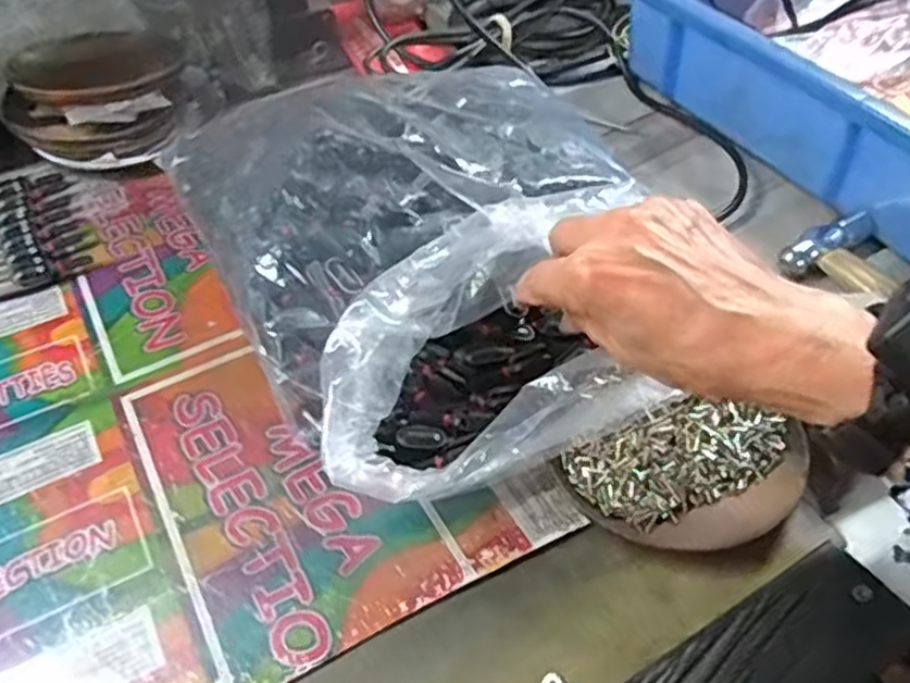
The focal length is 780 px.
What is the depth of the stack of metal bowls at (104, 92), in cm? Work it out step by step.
Edge pixels: (1, 100), (186, 100)
Physical size ≈ 13.0 cm
Size in the image = 186 − 1 = 185 px
Distance = focal length × physical size / size in the image = 780 × 13.0 / 185 = 54.8 cm
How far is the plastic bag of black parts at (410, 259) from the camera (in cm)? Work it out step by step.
Edge pixels: (343, 75), (534, 467)
Physical size ≈ 23.1 cm
Size in the image = √((534 − 343)² + (467 − 75)²) = 436 px
Distance = focal length × physical size / size in the image = 780 × 23.1 / 436 = 41.3 cm
